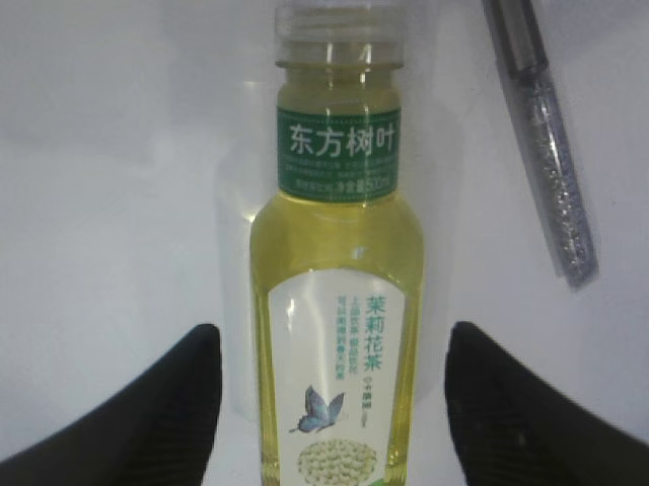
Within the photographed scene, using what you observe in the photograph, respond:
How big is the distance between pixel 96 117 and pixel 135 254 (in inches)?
2.33

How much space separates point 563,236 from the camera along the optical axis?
21.0 cm

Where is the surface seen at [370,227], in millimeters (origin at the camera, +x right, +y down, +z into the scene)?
(14, 0, 158)

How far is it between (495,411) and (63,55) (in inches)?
7.28

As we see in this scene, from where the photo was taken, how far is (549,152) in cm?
19.3

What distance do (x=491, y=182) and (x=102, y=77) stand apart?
15.7 centimetres

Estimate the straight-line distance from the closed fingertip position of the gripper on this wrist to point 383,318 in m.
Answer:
0.044

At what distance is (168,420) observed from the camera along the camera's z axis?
0.281 ft

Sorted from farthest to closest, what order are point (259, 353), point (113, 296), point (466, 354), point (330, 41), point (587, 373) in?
point (587, 373)
point (113, 296)
point (259, 353)
point (330, 41)
point (466, 354)

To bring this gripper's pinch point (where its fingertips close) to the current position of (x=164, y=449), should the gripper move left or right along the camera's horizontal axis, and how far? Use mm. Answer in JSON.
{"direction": "left", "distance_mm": 29}

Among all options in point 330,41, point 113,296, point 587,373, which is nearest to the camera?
point 330,41

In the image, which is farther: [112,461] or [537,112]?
[537,112]

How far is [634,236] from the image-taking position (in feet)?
0.714

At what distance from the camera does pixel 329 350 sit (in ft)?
0.537

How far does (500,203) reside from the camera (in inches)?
8.28

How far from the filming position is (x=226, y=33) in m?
0.183

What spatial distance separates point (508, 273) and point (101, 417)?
0.611 ft

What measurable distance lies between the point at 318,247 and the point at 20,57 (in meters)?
0.133

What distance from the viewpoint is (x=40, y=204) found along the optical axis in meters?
0.207

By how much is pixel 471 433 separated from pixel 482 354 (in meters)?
0.018

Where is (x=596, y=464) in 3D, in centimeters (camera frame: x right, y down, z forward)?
(3.5, 3.1, 6.5)

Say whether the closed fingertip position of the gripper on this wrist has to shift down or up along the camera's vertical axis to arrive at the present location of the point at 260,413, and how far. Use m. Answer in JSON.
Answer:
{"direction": "down", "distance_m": 0.040}

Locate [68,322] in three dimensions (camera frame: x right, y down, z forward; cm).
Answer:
(-11.8, 4.4, 23.0)

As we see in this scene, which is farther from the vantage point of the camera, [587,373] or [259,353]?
[587,373]

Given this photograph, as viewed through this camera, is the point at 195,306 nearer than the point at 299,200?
No

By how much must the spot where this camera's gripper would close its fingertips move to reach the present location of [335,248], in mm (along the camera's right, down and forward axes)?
(1, -25, 35)

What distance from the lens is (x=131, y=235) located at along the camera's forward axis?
8.40 inches
